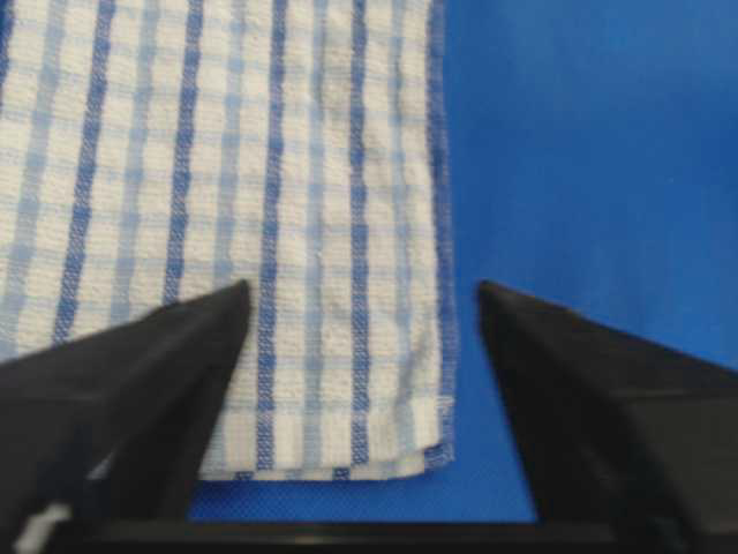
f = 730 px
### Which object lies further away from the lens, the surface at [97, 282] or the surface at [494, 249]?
The surface at [494, 249].

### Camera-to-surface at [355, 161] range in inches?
About 9.4 inches.

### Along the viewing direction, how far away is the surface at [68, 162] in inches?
About 8.2 inches.

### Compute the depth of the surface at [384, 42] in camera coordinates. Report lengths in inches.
About 9.9 inches.

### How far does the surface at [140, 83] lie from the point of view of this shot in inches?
About 8.8 inches.

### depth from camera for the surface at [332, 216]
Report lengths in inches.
About 9.1 inches.

